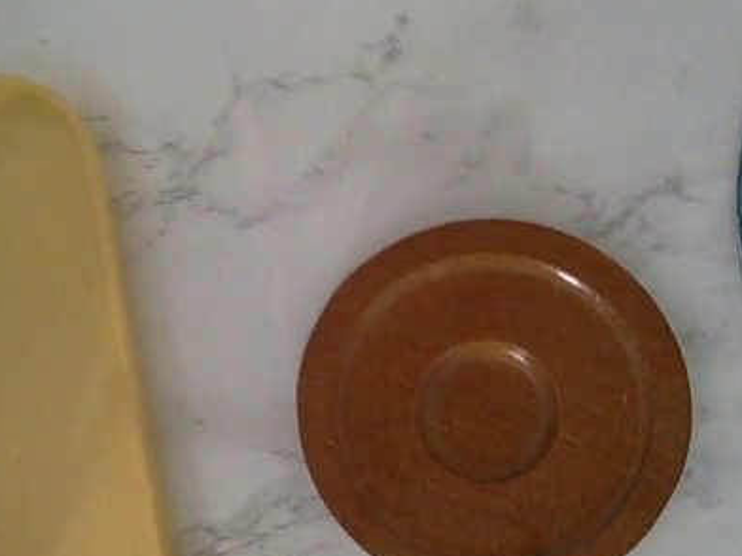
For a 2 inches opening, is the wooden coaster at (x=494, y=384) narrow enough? nope
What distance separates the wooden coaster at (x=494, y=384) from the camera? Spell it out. eight inches
